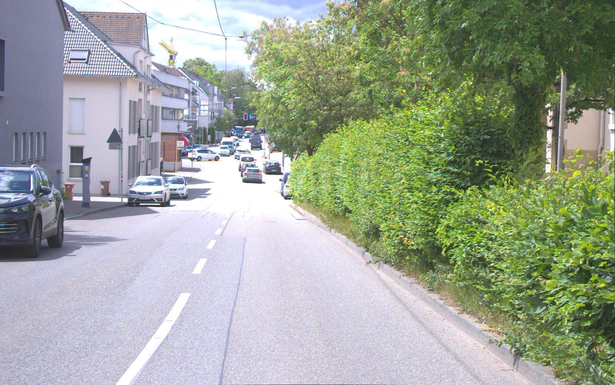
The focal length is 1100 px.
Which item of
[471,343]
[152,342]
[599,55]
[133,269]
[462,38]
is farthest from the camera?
[133,269]

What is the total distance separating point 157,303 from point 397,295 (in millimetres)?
3382

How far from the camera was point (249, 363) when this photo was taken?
8780 mm

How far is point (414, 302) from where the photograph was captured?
13408mm

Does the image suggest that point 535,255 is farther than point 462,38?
No

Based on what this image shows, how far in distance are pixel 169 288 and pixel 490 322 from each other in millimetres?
4782

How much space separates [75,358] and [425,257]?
24.7 feet

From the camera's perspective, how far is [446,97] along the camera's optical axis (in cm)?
1549

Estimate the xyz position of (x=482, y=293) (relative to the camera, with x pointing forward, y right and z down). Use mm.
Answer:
(11355, 1831, 1071)

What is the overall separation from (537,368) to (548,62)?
13.0 ft

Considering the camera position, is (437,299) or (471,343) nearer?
(471,343)

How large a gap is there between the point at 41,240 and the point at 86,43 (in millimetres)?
52322

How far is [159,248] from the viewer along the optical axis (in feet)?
68.5

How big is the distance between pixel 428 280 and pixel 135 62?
2187 inches

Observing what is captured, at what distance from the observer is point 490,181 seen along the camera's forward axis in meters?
13.3

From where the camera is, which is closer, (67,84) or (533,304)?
(533,304)

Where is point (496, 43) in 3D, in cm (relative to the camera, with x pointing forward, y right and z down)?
(1134, 198, -149)

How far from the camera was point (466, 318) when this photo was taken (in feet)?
37.1

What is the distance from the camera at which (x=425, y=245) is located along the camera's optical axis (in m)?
14.9

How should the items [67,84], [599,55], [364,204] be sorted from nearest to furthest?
[599,55], [364,204], [67,84]

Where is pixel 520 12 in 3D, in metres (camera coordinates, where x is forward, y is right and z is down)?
(11.31, 2.21, -1.80)

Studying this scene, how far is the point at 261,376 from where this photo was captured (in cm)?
826

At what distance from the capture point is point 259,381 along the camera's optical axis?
8.01 meters
